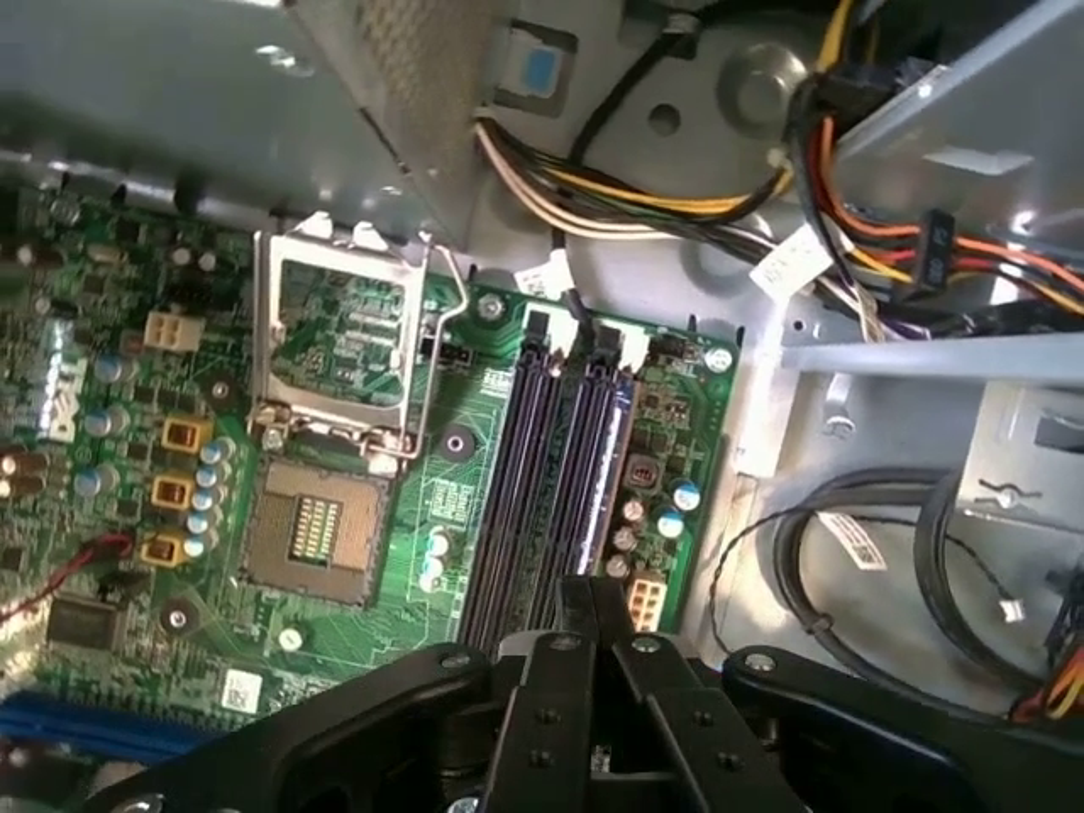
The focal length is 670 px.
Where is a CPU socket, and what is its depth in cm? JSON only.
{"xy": [312, 534], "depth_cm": 21.0}
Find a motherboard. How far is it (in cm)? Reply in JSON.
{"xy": [424, 559], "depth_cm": 20.9}
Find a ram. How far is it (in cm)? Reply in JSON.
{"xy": [608, 461], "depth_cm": 20.1}
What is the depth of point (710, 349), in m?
0.207
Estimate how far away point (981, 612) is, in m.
0.229
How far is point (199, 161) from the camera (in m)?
0.156
